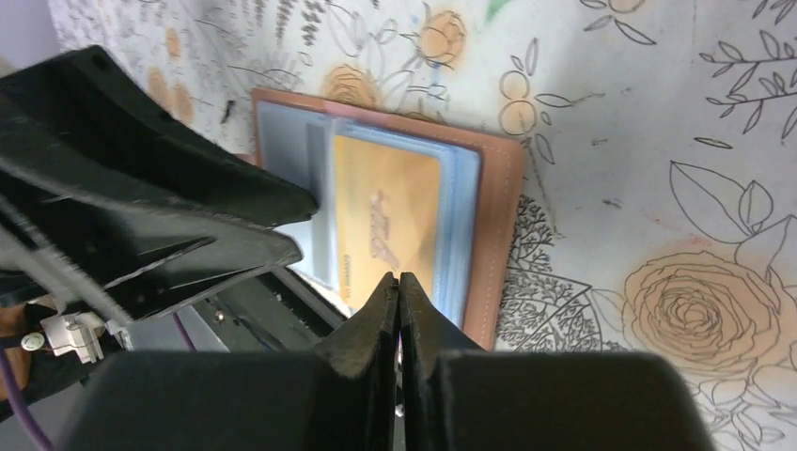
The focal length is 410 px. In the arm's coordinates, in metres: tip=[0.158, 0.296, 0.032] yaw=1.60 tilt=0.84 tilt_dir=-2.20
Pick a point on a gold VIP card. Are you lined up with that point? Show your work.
Gold VIP card: at (385, 176)
Spot straight below the gripper: (430, 263)
Gap right in the picture ~ -0.023 m
Gap up in the picture ~ 0.032 m
Picture right, in the arm's axes = (cos(yaw), sin(yaw)) = (cos(1.60), sin(1.60)) = (-0.029, 1.000)
Picture up, in the arm's axes = (-sin(yaw), cos(yaw)) = (-1.000, -0.029)
Move = gap right * picture right + gap up * picture up = -0.023 * (-0.029, 1.000) + 0.032 * (-1.000, -0.029) = (-0.031, -0.024) m
New position = tip + move = (0.158, 0.296) + (-0.031, -0.024) = (0.127, 0.272) m
Length of the move = sqrt((-0.031)**2 + (-0.024)**2) = 0.039 m
Lined up (within 0.02 m)? 0.039 >= 0.02, so no
